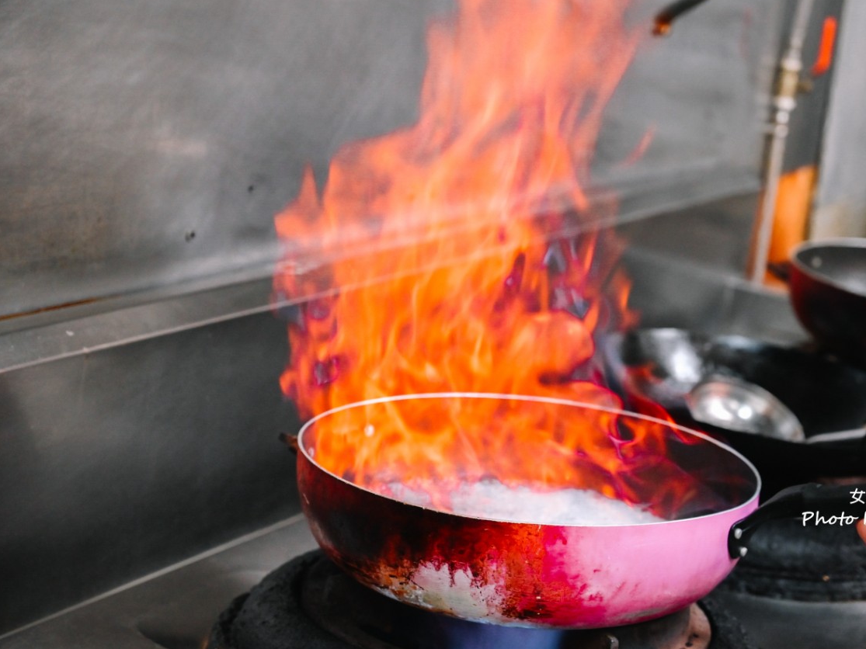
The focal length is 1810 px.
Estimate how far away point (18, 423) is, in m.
1.160
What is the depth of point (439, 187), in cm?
150.1
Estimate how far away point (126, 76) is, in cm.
120.9
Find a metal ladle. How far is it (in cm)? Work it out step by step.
Pixel: (742, 409)
Opposite edges: (690, 391), (802, 428)
Apparent span = sqrt((802 - 690)^2 + (428 - 391)^2) = 118 px
Actual span: about 9.9 cm
Distance from the camera = focal length * actual span / apparent span = 1810 * 9.9 / 118 = 151.9 cm
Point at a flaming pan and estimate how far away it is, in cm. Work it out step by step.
Pixel: (531, 508)
Opposite edges: (301, 486), (850, 508)
Apparent span = sqrt((850 - 301)^2 + (508 - 486)^2) = 549 px
Actual span: about 35.4 cm
Distance from the camera = focal length * actual span / apparent span = 1810 * 35.4 / 549 = 116.7 cm
